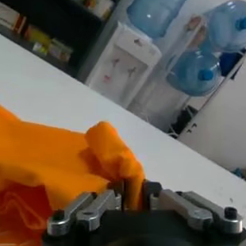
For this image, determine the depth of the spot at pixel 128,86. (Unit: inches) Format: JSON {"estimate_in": 62.4}
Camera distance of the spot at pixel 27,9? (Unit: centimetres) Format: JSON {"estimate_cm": 166.4}
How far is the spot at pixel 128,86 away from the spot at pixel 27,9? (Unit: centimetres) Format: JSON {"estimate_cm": 82.3}
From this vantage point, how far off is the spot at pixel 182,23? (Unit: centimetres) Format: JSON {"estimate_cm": 175.6}
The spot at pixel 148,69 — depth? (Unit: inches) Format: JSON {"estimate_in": 59.9}
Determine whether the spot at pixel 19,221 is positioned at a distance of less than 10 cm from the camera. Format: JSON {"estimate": false}
